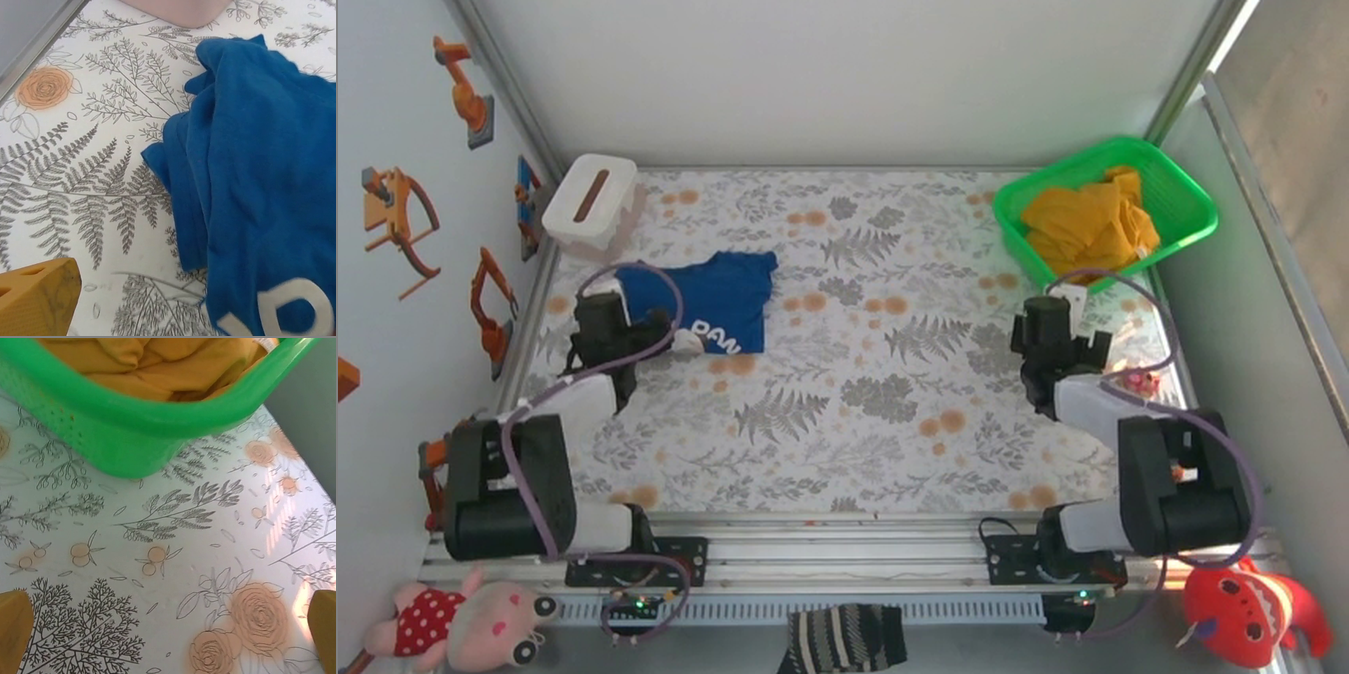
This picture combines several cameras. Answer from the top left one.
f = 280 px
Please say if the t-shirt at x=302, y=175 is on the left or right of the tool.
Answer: Right.
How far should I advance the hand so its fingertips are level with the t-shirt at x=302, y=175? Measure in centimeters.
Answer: 3.8 centimeters.
